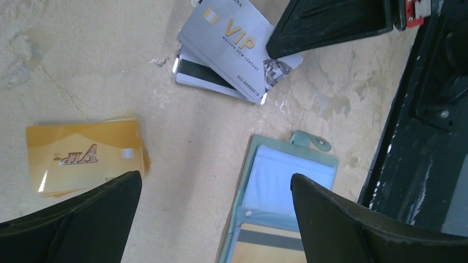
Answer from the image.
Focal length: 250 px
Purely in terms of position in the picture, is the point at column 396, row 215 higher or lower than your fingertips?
In the picture, the point at column 396, row 215 appears lower than the fingertips.
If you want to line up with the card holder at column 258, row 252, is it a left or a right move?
Right for the card holder at column 258, row 252.
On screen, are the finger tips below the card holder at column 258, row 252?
No.
